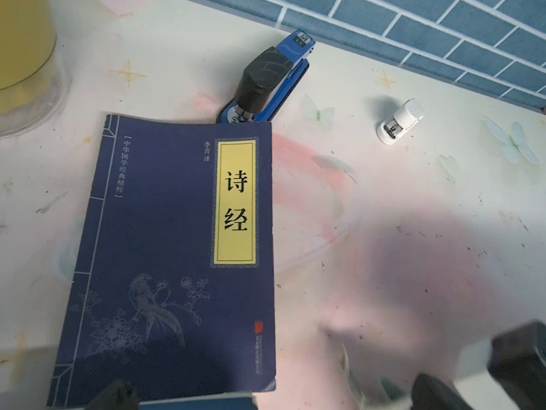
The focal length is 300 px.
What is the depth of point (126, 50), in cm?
27.5
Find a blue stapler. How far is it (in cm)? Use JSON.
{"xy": [272, 73], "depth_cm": 24.8}
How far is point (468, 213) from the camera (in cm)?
36.8
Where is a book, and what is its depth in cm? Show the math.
Position in the image: (170, 317)
Opposite edges: (76, 261), (272, 257)
Span in pixels = √((272 - 76)² + (261 - 257)²) = 196 px
Physical span ≈ 12.5 cm
Depth = focal length · physical span / span in pixels = 300 · 12.5 / 196 = 19.1 cm
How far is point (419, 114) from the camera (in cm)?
33.8
